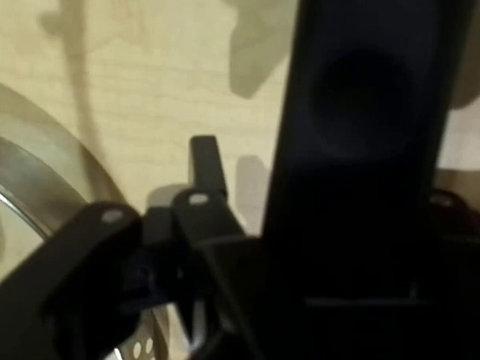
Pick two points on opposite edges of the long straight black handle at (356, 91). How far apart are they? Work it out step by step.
Real size ≈ 2.7 cm
Endpoints: (288, 81), (447, 106)
Apparent size = sqrt((447 - 288)^2 + (106 - 81)^2) = 161 px
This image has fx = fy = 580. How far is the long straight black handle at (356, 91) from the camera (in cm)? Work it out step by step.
Depth = focal length * real size / apparent size = 580 * 2.7 / 161 = 9.7 cm
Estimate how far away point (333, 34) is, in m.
0.099
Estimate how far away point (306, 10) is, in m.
0.101
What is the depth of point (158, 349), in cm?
24.0
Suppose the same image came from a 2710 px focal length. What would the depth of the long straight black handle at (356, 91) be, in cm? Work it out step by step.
Depth = focal length * real size / apparent size = 2710 * 2.7 / 161 = 45.4 cm
